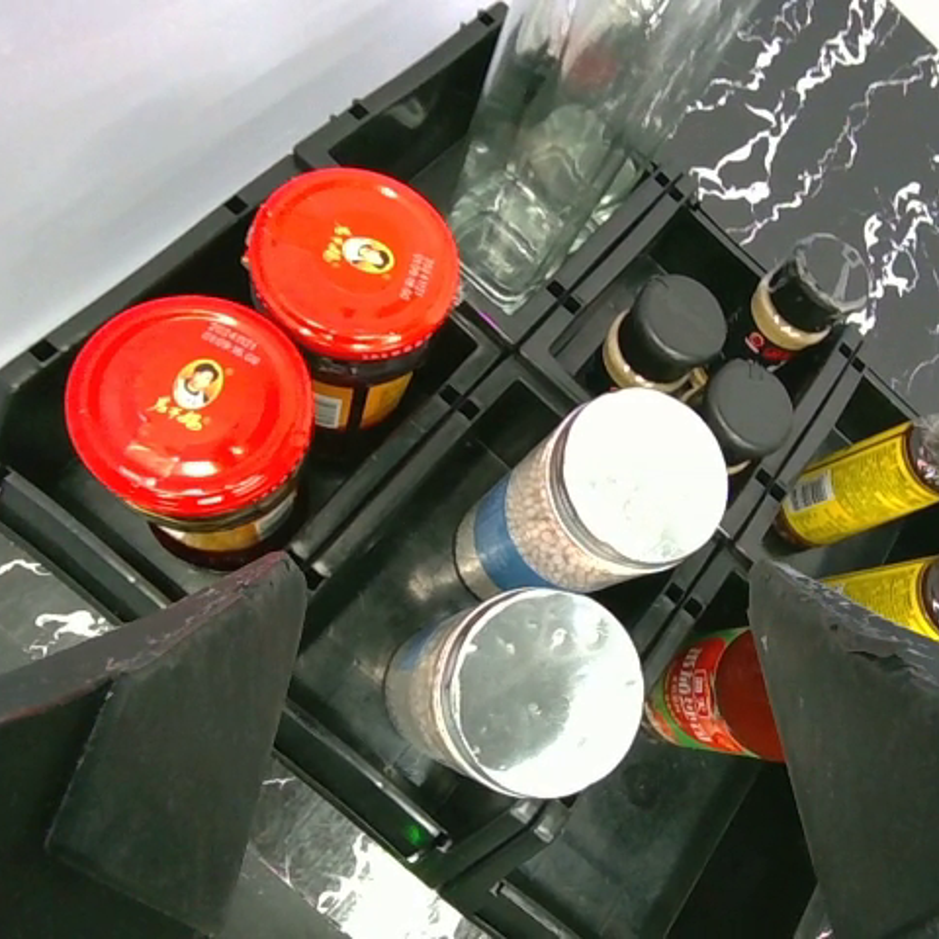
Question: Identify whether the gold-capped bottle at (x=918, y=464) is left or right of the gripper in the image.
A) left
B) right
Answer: B

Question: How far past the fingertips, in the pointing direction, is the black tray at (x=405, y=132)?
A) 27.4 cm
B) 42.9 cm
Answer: A

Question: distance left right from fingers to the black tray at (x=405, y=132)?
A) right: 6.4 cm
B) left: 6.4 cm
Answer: B

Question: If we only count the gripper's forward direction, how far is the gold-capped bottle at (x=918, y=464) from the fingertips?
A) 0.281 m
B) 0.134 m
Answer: B

